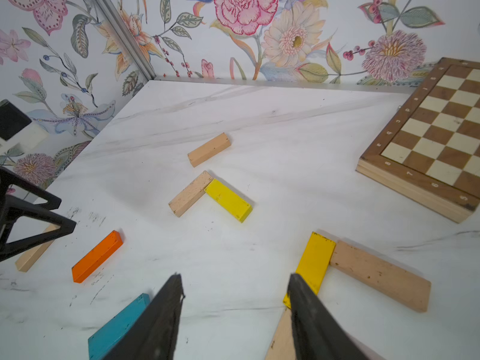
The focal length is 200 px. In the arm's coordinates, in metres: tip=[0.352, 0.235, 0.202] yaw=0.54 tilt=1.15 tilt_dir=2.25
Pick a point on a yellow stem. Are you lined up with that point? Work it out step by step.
Yellow stem: at (315, 265)
Going straight down, the gripper lands at: (279, 320)
Offset right in the picture ≈ 0.051 m
Offset up in the picture ≈ 0.051 m
Picture right, in the arm's axes = (cos(yaw), sin(yaw)) = (cos(0.54), sin(0.54)) = (0.858, 0.514)
Picture up, in the arm's axes = (-sin(yaw), cos(yaw)) = (-0.514, 0.858)
Move = offset right × picture right + offset up × picture up = 0.051 × (0.858, 0.514) + 0.051 × (-0.514, 0.858) = (0.018, 0.070) m
Goal = tip + move = (0.352, 0.235) + (0.018, 0.070) = (0.370, 0.305) m
Distance to move = √(0.018² + 0.070²) = 0.072 m
Lined up (within 0.02 m)? 0.072 ≥ 0.02, so no
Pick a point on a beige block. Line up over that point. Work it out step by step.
Beige block: at (379, 276)
Going straight down, the gripper lands at: (279, 320)
Offset right in the picture ≈ 0.114 m
Offset up in the picture ≈ 0.036 m
Picture right, in the arm's axes = (cos(yaw), sin(yaw)) = (cos(0.54), sin(0.54)) = (0.858, 0.514)
Picture up, in the arm's axes = (-sin(yaw), cos(yaw)) = (-0.514, 0.858)
Move = offset right × picture right + offset up × picture up = 0.114 × (0.858, 0.514) + 0.036 × (-0.514, 0.858) = (0.079, 0.089) m
Goal = tip + move = (0.352, 0.235) + (0.079, 0.089) = (0.431, 0.324) m
Distance to move = √(0.079² + 0.089²) = 0.119 m
Lined up to begin with (within 0.02 m)? 0.119 ≥ 0.02, so no
